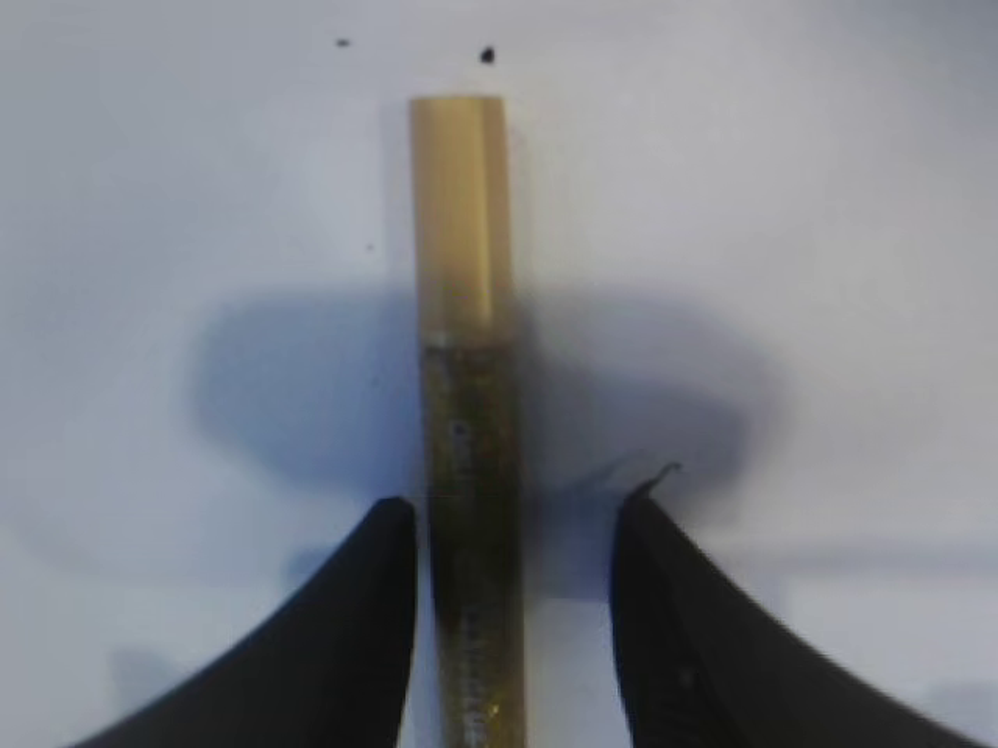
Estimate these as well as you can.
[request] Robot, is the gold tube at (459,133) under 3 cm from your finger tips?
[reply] no
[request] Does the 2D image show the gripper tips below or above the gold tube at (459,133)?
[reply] below
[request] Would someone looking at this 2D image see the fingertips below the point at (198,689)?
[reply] no
